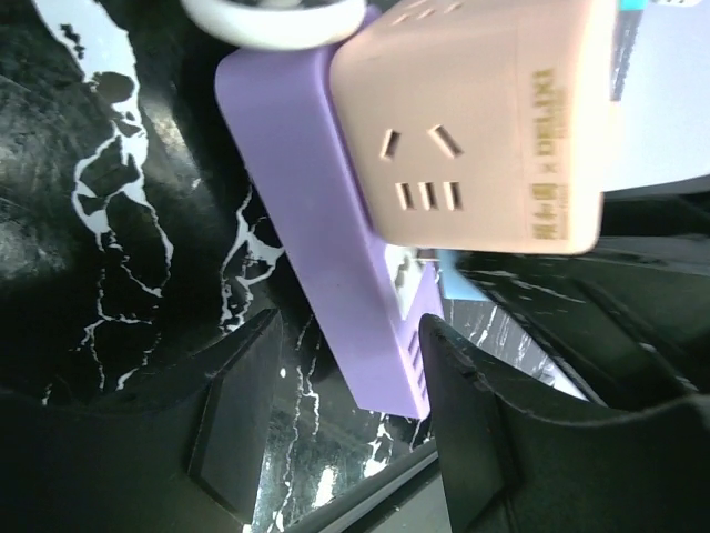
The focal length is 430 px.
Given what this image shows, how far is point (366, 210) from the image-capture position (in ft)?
0.412

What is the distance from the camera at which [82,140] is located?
0.329 feet

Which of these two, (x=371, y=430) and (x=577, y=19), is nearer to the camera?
(x=577, y=19)

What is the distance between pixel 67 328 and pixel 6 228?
0.091ft

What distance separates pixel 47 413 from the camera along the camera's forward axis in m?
0.040

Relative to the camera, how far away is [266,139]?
11.5 centimetres

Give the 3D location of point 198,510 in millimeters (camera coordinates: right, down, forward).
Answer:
(-28, 42, 76)

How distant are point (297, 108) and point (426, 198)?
0.039 metres

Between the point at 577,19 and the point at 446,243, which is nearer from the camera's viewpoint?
the point at 577,19

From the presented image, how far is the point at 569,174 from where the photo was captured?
90 mm

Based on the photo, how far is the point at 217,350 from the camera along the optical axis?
0.341 ft

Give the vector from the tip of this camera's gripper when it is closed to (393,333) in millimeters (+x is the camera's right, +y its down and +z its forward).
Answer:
(15, 3, 4)

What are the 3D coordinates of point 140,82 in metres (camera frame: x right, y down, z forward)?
(-0.055, -0.047, 0.108)

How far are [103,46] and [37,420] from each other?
94 millimetres

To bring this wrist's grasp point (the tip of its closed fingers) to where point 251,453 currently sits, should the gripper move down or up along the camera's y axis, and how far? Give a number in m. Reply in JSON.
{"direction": "down", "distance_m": 0.028}

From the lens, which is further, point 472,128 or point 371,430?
point 371,430

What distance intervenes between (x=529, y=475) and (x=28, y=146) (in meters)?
0.115

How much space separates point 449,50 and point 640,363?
0.106m

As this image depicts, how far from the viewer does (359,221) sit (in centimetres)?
12.5

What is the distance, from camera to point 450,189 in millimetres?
105

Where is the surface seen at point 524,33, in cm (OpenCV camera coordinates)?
(3.1, -4.4, 7.9)

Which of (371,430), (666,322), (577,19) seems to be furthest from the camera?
(371,430)

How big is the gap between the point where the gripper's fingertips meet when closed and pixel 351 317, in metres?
0.007

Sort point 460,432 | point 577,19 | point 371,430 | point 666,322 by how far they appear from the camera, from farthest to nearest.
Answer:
point 371,430 > point 666,322 > point 460,432 > point 577,19

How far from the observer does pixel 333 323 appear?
0.532 feet

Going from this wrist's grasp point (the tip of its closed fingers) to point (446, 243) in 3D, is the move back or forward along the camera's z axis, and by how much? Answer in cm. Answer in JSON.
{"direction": "back", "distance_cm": 3.2}
